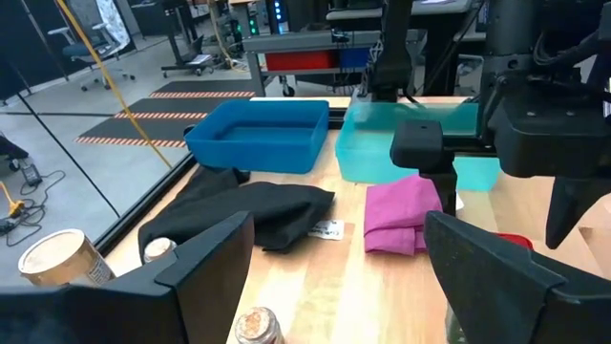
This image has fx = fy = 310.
* **the black cloth at (287, 206) lateral side vs the fingertips:** Left.
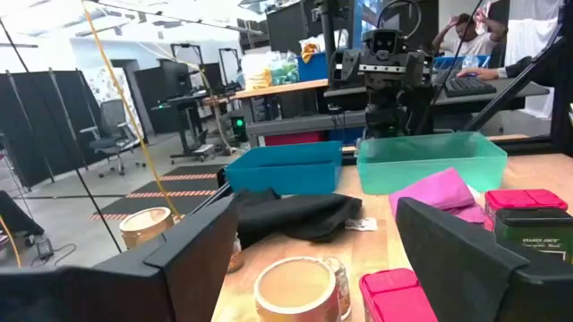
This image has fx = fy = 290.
* **the purple cloth at (440, 190) lateral side vs the fingertips:** Right.
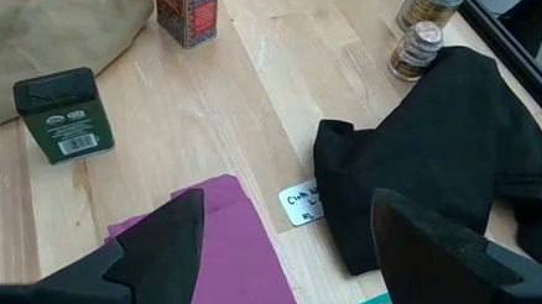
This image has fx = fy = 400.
* **the dark green tin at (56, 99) lateral side vs the fingertips:** Left.
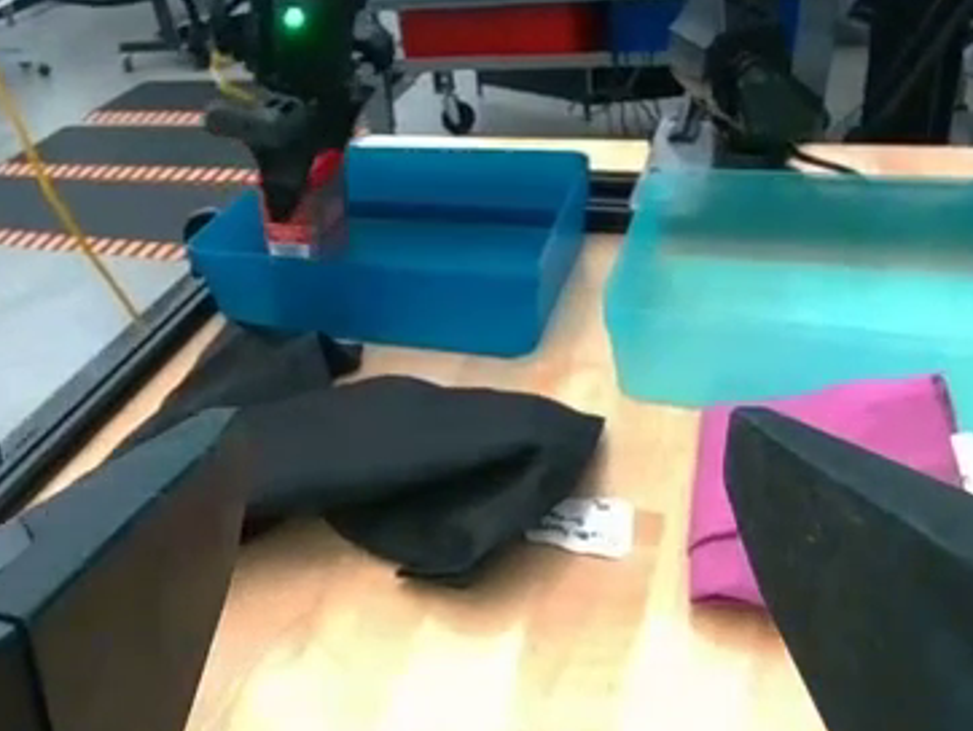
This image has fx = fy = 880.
* **the purple cloth at (885, 415) lateral side vs the fingertips:** Right.
